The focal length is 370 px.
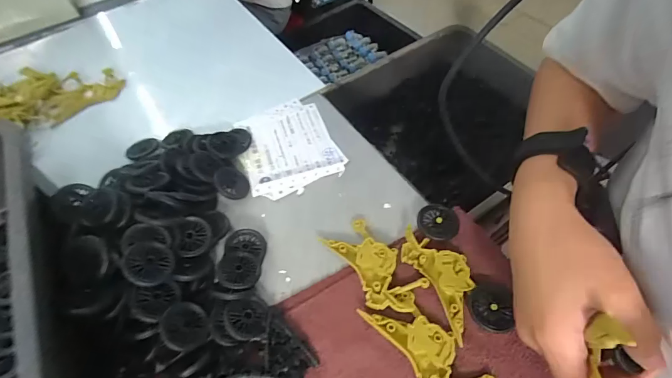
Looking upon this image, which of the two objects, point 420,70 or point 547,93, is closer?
point 547,93

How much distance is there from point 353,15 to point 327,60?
0.168 metres

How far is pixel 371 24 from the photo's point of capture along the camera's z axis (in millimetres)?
1157

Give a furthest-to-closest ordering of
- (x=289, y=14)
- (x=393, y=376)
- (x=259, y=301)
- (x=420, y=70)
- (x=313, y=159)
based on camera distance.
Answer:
(x=289, y=14), (x=420, y=70), (x=313, y=159), (x=259, y=301), (x=393, y=376)

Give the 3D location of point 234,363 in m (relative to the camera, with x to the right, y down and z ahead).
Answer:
(-0.077, 0.132, 0.283)

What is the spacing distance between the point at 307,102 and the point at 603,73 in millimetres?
310

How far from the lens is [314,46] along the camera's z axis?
112.1 cm

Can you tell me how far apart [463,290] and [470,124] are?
48.5 cm

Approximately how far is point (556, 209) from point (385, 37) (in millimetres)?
1077

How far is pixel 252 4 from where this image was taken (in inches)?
39.47

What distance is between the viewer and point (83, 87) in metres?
0.515

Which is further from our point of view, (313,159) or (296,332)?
(313,159)

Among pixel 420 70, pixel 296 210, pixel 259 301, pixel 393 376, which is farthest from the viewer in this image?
pixel 420 70

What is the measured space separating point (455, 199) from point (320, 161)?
0.964ft

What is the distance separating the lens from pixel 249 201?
0.390 m

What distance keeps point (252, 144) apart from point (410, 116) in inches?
16.42

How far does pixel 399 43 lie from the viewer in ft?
3.941

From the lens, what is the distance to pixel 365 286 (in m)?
0.318

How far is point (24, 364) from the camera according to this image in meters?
0.218

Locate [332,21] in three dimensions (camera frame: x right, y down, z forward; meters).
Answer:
(-0.011, -0.502, 1.116)

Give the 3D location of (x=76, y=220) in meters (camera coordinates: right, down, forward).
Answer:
(-0.227, 0.027, 0.327)

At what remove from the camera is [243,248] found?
0.345 meters

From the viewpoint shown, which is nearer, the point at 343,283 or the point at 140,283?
the point at 140,283
